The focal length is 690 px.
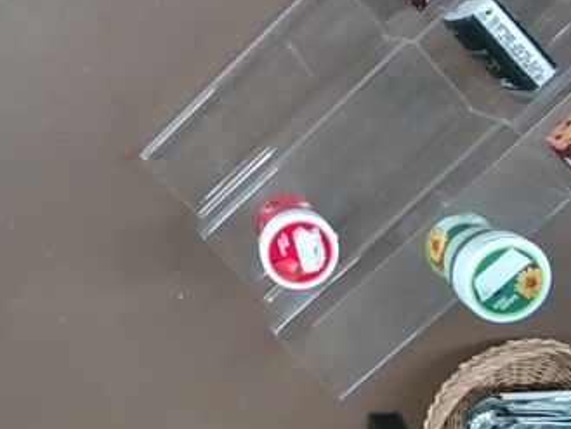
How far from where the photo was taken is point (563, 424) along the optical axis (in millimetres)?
628

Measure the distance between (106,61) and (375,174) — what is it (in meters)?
0.259

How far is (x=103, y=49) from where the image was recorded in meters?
0.585

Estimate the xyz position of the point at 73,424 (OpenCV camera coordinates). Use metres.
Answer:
(-0.204, 0.203, 0.658)

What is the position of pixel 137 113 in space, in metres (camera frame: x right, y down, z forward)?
(-0.131, -0.089, 0.600)

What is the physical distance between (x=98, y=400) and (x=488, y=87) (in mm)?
458

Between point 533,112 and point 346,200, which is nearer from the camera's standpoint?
point 533,112

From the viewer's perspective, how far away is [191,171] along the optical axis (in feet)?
2.013

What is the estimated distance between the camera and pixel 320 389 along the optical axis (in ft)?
2.200

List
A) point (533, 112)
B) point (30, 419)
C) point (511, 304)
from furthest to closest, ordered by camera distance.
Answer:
point (30, 419) → point (533, 112) → point (511, 304)

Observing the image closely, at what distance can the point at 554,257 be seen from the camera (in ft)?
2.142

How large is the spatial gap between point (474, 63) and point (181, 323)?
35.0 centimetres

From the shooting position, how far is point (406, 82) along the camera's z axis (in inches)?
24.03

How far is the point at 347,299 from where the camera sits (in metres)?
0.615

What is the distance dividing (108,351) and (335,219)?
24.7 centimetres

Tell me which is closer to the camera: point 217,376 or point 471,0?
point 471,0

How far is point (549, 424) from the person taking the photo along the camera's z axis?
0.629 m

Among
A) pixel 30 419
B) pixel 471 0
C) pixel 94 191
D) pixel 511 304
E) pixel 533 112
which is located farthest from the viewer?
pixel 30 419

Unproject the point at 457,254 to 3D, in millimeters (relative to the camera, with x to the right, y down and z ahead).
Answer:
(101, 23, 421)

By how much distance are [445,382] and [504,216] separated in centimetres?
17.1

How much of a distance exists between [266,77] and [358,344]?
0.253 meters

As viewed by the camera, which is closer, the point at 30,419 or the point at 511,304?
the point at 511,304

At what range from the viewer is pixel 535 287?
0.398m
